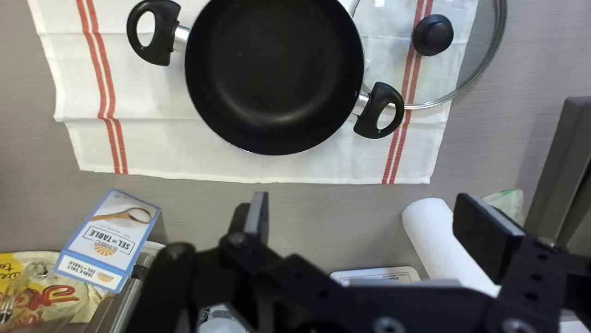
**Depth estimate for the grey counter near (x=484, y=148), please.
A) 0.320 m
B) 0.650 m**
B)

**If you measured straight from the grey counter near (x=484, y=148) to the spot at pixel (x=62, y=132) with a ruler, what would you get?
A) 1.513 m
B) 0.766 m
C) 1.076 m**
B)

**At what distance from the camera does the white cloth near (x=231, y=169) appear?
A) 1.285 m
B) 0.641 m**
B)

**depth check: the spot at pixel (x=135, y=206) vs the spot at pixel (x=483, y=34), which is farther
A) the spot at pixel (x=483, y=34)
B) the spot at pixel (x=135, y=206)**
B)

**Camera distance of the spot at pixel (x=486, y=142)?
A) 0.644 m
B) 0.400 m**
A)

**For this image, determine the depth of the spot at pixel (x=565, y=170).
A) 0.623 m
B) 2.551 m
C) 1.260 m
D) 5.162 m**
A)

